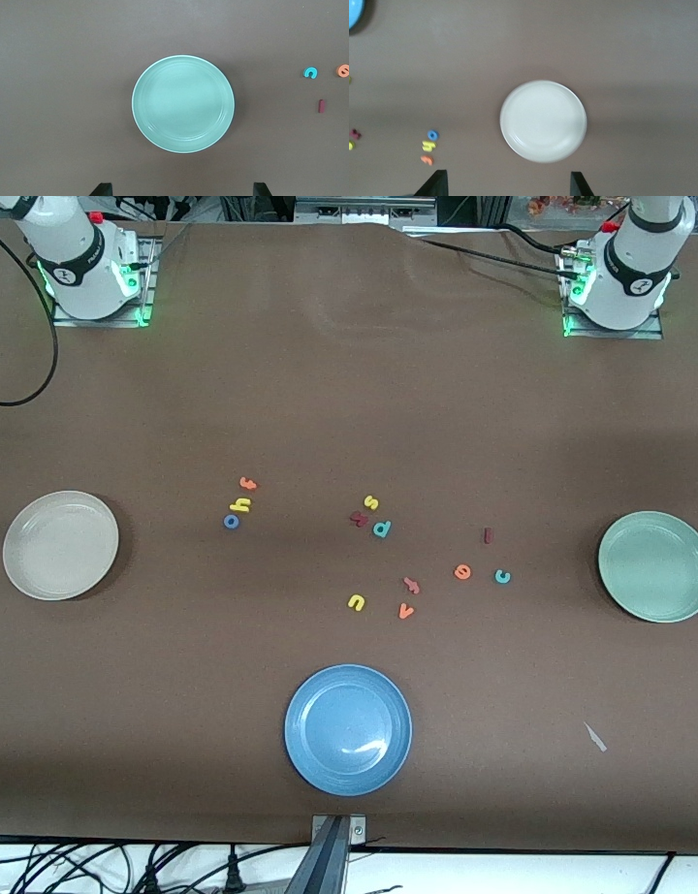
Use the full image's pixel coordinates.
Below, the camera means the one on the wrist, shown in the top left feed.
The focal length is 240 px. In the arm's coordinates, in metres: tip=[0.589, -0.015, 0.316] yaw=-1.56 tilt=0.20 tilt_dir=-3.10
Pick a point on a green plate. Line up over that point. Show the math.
Green plate: at (183, 104)
Where the gripper would land: (191, 83)
Offset right in the image ≈ -0.018 m
Offset up in the image ≈ -0.043 m
Image right, in the arm's axes = (cos(yaw), sin(yaw)) = (cos(-1.56), sin(-1.56)) = (0.011, -1.000)
Image up, in the arm's axes = (-sin(yaw), cos(yaw)) = (1.000, 0.011)
Move = offset right * image right + offset up * image up = -0.018 * (0.011, -1.000) + (-0.043) * (1.000, 0.011) = (-0.043, 0.018) m
Target = tip + move = (0.589, -0.015) + (-0.043, 0.018) = (0.546, 0.003) m
Distance to move = sqrt((-0.043)^2 + 0.018^2) = 0.047 m
Lined up to begin with (within 0.02 m)? 0.047 >= 0.02, so no
